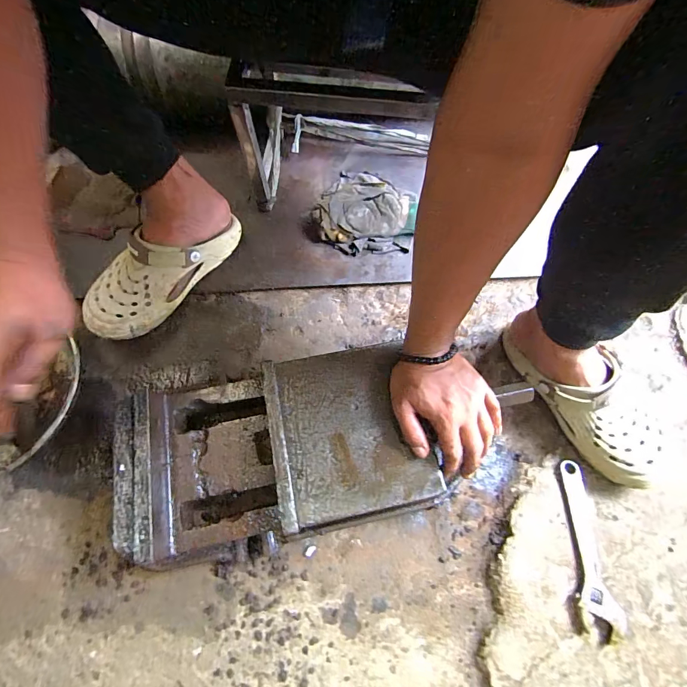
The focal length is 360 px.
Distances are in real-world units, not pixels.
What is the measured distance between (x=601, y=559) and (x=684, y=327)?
40.4cm

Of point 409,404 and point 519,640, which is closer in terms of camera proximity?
point 409,404

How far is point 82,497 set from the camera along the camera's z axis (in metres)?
0.484

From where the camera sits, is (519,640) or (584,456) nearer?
(519,640)

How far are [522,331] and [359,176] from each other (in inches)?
15.84

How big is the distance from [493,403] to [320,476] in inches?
7.94

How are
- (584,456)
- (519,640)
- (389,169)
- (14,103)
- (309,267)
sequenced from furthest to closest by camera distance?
(389,169), (309,267), (584,456), (519,640), (14,103)

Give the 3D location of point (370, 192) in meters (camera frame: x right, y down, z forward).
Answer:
(0.046, -0.255, 0.616)

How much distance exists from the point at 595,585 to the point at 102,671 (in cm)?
58.7

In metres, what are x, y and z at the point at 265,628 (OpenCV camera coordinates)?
(-0.094, 0.343, 0.439)

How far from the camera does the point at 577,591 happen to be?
0.432 m

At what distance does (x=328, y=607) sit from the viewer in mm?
446

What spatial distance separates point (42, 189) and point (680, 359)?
84.0cm

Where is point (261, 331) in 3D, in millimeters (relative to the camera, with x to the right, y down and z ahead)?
(-128, -18, 567)

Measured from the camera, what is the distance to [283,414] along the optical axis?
15.87 inches

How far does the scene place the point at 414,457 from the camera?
0.391 m

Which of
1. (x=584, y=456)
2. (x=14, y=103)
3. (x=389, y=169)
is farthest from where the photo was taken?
(x=389, y=169)

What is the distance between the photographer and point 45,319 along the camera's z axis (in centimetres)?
30.2

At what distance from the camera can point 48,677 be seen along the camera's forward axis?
1.387 feet

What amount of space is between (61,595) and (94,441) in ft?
0.600

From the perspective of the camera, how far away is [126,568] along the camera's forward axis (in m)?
0.455

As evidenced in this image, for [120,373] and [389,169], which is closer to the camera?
[120,373]

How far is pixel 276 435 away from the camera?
395 mm
